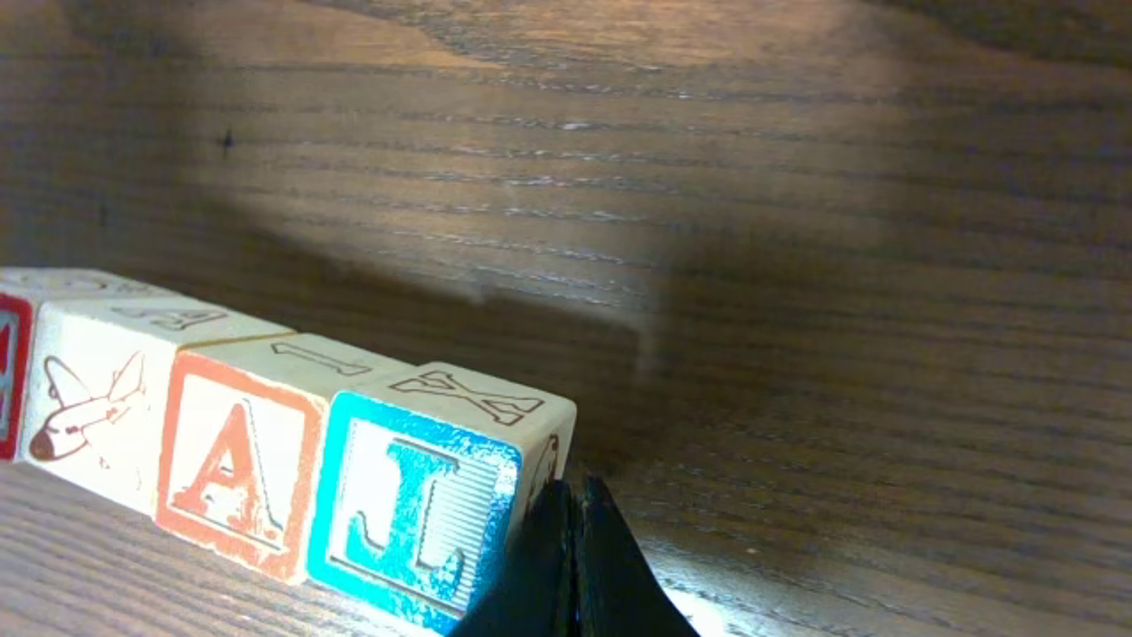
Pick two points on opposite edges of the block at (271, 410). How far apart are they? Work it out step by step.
True size ≈ 3.6 cm
Edge pixels: (211, 549), (305, 335)
Size in pixels = sqrt((305 - 211)^2 + (549 - 335)^2) = 234 px
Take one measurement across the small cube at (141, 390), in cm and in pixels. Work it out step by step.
True size ≈ 3.7 cm
Edge pixels: (107, 495), (173, 297)
Size in pixels = sqrt((173 - 107)^2 + (495 - 297)^2) = 209 px
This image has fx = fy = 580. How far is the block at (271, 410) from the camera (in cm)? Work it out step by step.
Distance from the camera = focal length * true size / size in pixels = 580 * 3.6 / 234 = 8.9 cm
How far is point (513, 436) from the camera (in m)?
0.08
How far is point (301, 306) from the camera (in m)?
0.12
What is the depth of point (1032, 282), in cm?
8.5
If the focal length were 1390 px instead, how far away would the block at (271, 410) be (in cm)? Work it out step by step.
Distance from the camera = focal length * true size / size in pixels = 1390 * 3.6 / 234 = 21.4 cm
